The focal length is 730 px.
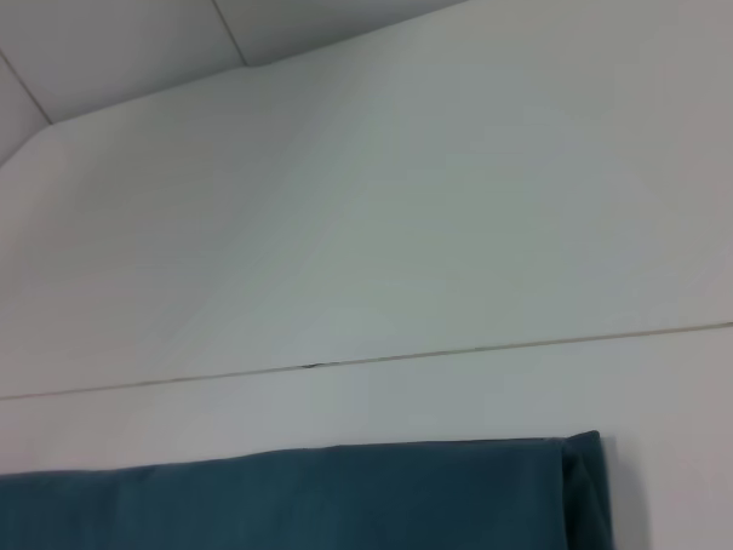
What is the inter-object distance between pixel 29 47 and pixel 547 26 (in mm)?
787

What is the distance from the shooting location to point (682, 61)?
59.4 centimetres

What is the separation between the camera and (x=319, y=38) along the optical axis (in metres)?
0.981

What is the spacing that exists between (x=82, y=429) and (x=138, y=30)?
699mm

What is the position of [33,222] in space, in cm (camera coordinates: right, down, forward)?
(-40.0, -6.3, 89.6)

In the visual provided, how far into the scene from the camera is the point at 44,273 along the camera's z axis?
30.28 inches

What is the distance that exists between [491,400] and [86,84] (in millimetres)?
960

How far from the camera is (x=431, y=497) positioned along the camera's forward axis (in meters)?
0.333

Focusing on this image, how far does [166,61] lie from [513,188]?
27.54 inches

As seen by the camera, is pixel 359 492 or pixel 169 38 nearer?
pixel 359 492

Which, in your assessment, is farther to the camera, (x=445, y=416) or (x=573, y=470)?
(x=445, y=416)

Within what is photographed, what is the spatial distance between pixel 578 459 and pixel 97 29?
38.74 inches

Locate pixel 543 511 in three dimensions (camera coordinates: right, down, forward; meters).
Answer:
(0.073, 0.097, 0.302)

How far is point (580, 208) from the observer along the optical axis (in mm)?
500

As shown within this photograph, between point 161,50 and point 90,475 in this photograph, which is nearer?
point 90,475

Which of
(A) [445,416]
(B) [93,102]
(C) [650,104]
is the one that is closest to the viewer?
(A) [445,416]

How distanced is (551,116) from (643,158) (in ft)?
0.371

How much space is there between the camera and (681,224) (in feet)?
1.477

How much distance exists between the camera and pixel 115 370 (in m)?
0.575

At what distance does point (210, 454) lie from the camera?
0.458 metres

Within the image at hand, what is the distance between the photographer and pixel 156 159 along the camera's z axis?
896 millimetres

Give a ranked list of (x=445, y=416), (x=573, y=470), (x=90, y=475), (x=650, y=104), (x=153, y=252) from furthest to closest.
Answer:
(x=153, y=252), (x=650, y=104), (x=90, y=475), (x=445, y=416), (x=573, y=470)

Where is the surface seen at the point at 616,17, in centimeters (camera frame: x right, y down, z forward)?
(23.7, -24.4, 70.2)
